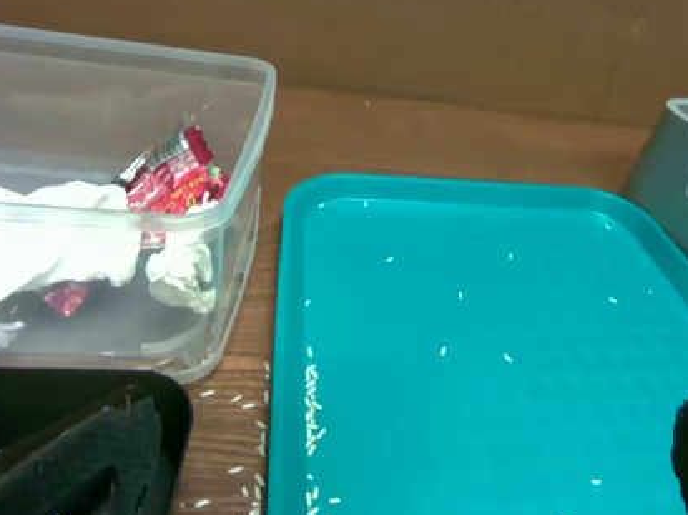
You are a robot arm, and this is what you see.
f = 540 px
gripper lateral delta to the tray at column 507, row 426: right by 4.7 cm
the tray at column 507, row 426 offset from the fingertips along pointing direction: 13.6 cm
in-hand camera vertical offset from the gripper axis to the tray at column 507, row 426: down by 14.5 cm
